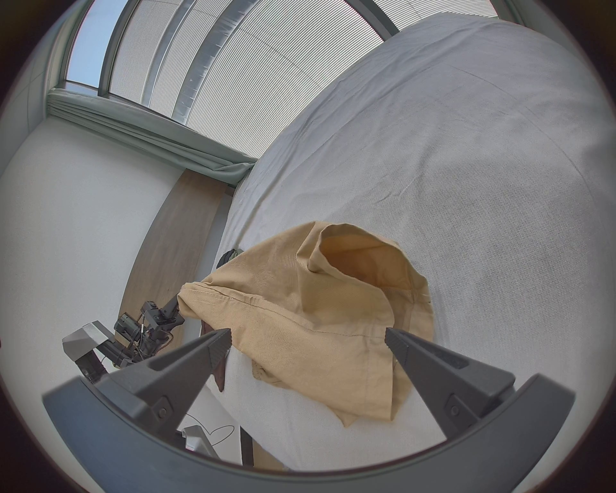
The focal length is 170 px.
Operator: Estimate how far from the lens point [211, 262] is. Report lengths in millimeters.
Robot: about 1047 mm
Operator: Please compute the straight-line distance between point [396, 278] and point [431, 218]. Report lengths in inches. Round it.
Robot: about 3 in
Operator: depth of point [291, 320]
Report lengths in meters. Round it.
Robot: about 0.19 m
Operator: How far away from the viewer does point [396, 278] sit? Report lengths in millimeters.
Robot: about 147 mm
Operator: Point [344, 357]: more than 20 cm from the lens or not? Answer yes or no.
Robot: no
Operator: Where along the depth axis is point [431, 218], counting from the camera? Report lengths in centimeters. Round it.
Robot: about 16 cm
